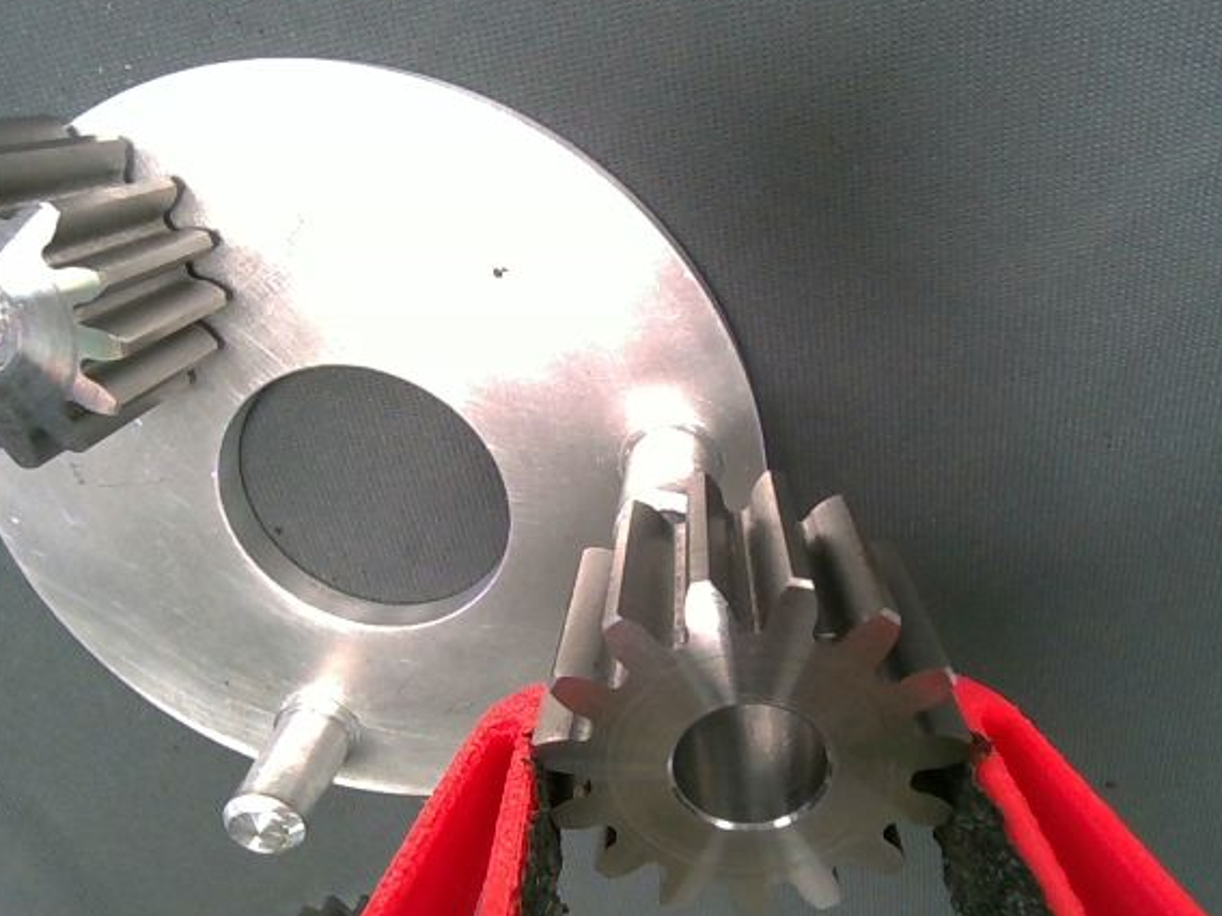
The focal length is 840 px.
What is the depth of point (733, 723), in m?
0.086
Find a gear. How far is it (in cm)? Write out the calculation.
Position in the image: (733, 725)
Edges: (561, 648), (966, 752)
Size in the image = sqrt((966 - 561)^2 + (752 - 648)^2) = 418 px
Physical size ≈ 3.9 cm
Depth = focal length * physical size / size in the image = 840 * 3.9 / 418 = 7.8 cm
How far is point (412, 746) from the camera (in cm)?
16.5
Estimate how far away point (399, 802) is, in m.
0.183
